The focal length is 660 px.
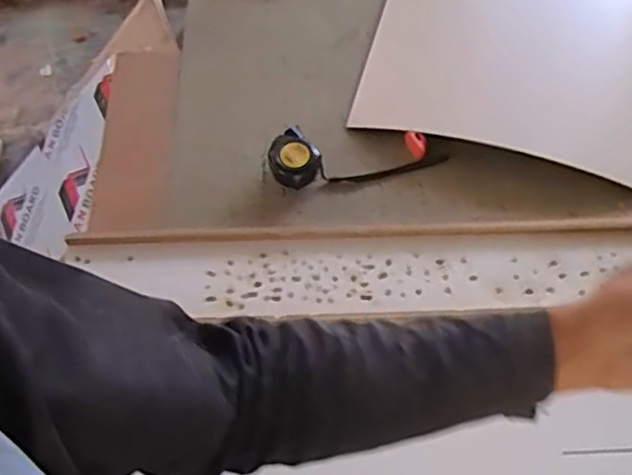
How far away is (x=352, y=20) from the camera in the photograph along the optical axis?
87.5 centimetres

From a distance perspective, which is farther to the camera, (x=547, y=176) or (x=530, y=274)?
(x=547, y=176)

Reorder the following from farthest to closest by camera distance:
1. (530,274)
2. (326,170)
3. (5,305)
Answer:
(326,170) → (530,274) → (5,305)

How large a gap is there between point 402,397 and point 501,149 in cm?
48.6

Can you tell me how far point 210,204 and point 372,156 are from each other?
0.683 feet

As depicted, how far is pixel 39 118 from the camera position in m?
1.842

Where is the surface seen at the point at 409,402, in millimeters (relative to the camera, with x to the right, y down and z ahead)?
(58, 102, 411)

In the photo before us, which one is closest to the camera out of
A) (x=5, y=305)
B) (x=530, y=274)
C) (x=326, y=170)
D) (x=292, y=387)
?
(x=5, y=305)

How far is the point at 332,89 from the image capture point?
84.6 centimetres

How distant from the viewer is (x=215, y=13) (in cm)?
94.6

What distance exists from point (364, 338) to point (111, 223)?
1.591 feet

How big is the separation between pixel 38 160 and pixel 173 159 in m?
0.944

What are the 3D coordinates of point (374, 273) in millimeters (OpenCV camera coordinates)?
(65, 39, 725)

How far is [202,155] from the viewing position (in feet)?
2.693

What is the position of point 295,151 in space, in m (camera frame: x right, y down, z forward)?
(-0.024, -0.100, 0.762)

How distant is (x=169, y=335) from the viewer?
0.374m

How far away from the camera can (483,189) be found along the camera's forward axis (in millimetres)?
802

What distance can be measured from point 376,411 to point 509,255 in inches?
14.62

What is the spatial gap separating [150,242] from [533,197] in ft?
1.506

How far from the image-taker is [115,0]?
202.7 centimetres

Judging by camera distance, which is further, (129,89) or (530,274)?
(129,89)

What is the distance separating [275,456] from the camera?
1.386ft

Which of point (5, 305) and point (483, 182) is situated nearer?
point (5, 305)
